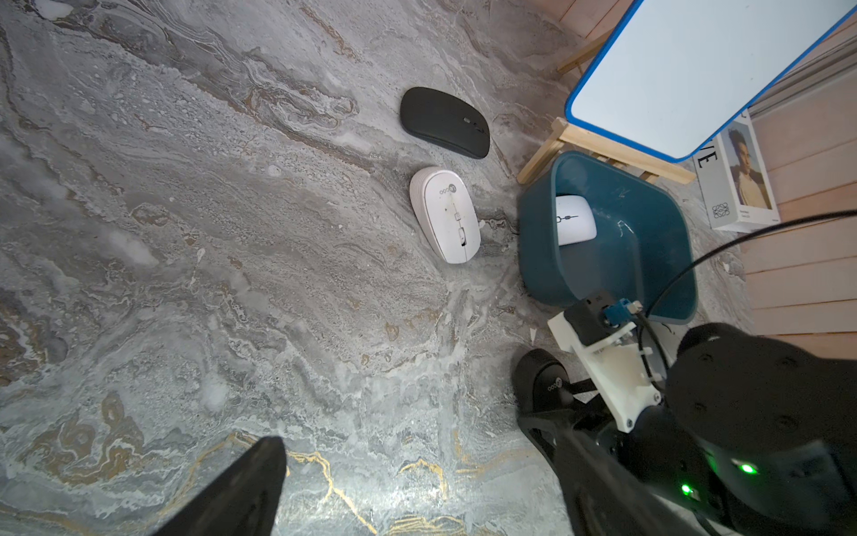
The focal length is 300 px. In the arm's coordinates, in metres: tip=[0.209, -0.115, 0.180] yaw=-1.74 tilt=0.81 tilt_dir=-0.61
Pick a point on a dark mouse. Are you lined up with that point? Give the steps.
Dark mouse: pixel (438, 118)
Going straight down, the gripper lands at: (337, 388)
Error right in the picture ~ 0.086 m
Error up in the picture ~ 0.253 m
Picture right, in the arm's axes = (cos(yaw), sin(yaw)) = (cos(-1.74), sin(-1.74)) = (-0.168, -0.986)
Picture up, in the arm's axes = (-sin(yaw), cos(yaw)) = (0.986, -0.168)
Move = error right * picture right + error up * picture up = 0.086 * (-0.168, -0.986) + 0.253 * (0.986, -0.168) = (0.235, -0.127) m
Target = tip + move = (0.209, -0.115) + (0.235, -0.127) = (0.444, -0.242) m
Distance to move = sqrt(0.235**2 + (-0.127)**2) = 0.267 m
Lined up (within 0.02 m)? 0.267 >= 0.02, so no
